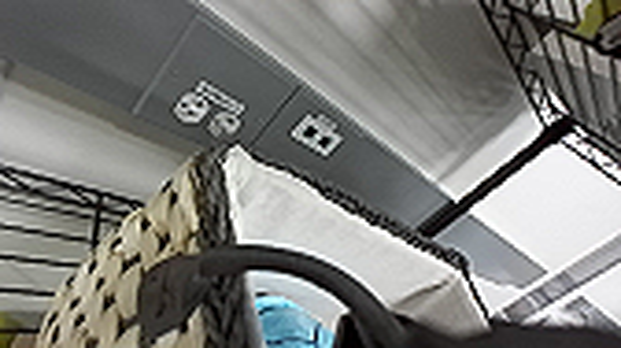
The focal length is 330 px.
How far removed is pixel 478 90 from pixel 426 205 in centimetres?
22.0

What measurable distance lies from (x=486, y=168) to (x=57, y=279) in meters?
0.796

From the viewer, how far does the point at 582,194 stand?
0.884 m

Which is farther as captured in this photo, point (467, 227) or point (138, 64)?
point (467, 227)

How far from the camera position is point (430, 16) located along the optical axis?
413 millimetres

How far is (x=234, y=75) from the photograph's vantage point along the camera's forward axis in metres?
0.331

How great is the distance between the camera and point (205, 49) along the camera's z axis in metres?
0.305

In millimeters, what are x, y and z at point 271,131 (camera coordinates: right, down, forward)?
(-41, -61, 392)

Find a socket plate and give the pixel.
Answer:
(312, 138)

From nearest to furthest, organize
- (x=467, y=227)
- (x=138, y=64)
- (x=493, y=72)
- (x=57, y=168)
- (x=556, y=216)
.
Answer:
(x=138, y=64)
(x=57, y=168)
(x=493, y=72)
(x=467, y=227)
(x=556, y=216)

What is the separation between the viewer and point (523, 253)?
1029mm

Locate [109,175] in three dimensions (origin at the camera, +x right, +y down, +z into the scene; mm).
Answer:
(-243, -9, 408)

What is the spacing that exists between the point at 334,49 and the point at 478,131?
34.9 cm

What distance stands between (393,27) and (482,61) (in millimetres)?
177

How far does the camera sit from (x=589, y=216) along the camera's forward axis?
3.317 feet

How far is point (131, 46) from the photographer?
0.922ft

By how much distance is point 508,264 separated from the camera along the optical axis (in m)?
1.035

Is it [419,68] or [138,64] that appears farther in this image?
[419,68]
